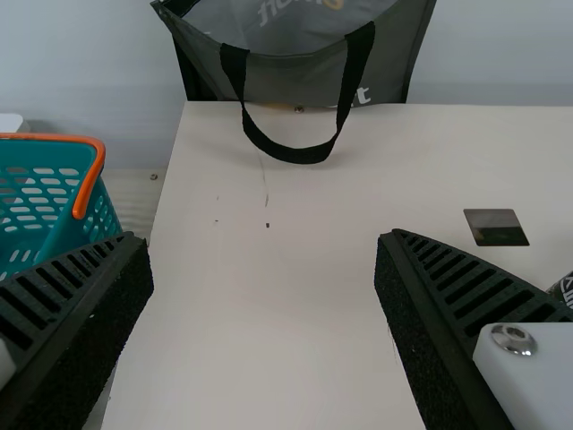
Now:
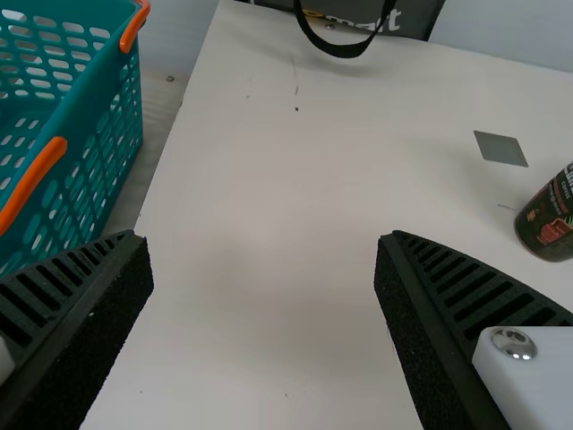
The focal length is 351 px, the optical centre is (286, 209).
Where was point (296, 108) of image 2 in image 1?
[267, 224]
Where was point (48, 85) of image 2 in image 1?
[34, 218]
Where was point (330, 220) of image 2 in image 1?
[311, 366]
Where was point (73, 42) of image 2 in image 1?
[47, 182]
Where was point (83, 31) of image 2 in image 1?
[54, 172]
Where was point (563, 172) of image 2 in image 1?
[561, 285]
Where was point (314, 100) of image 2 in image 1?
[287, 209]
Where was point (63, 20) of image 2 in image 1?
[33, 166]
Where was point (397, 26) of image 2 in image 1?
[367, 99]
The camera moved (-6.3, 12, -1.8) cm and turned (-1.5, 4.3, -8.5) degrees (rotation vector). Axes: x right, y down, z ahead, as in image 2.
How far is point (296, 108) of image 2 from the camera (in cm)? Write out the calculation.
In image 1: (267, 224)
Lens distortion: small
With the camera's turn undone = (267, 224) rotated by (1.5, -4.3, 8.5) degrees = (239, 210)
Shift in y = 210 − 108 = 102 px
Pixels from centre = 210 − 209 = 1 px
Depth = (focal length × move down − pixels from centre × move ahead) / shift = (351 × 12 − 1 × (-1.8)) / 102 = (4212 − (-1.8)) / 102 = 4213.8 / 102 = 41.3 cm
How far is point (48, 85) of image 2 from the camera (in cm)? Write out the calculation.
In image 1: (34, 218)
Lens distortion: small
With the camera's turn undone = (34, 218) rotated by (1.5, -4.3, 8.5) degrees = (-6, 167)
Shift in y = 167 − 85 = 82 px
Pixels from centre = 167 − 209 = -42 px
Depth = (focal length × move down − pixels from centre × move ahead) / shift = (351 × 12 − (-42) × (-1.8)) / 82 = (4212 − 75.6) / 82 = 4136.4 / 82 = 50.4 cm
